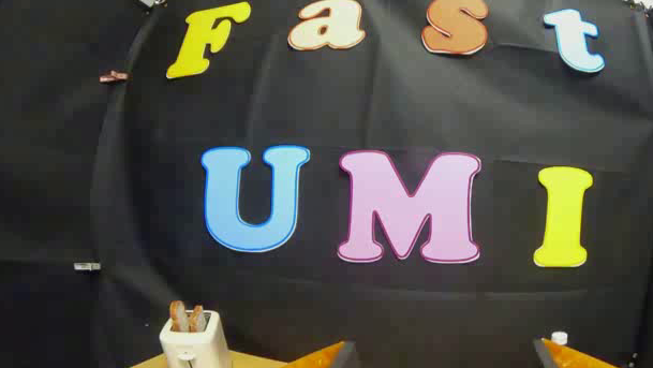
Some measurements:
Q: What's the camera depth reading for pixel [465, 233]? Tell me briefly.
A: Close to 754 millimetres.
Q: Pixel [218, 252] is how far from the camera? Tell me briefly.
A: Depth: 903 millimetres.
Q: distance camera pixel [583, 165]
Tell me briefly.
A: 718 millimetres or so.
